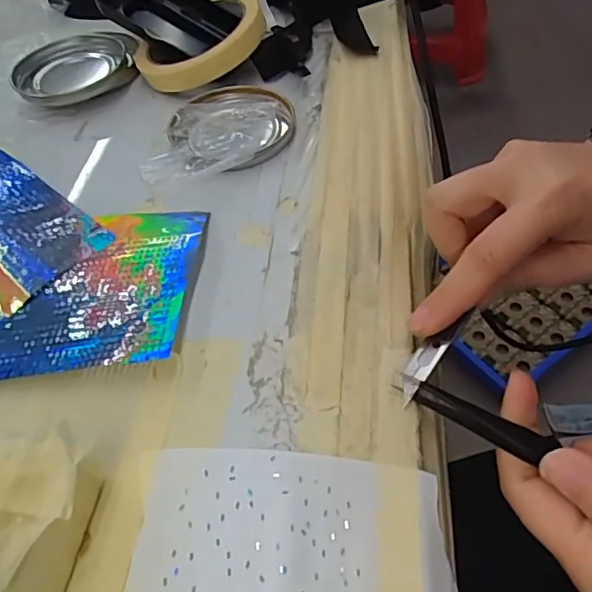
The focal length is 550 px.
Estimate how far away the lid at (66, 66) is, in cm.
40.9
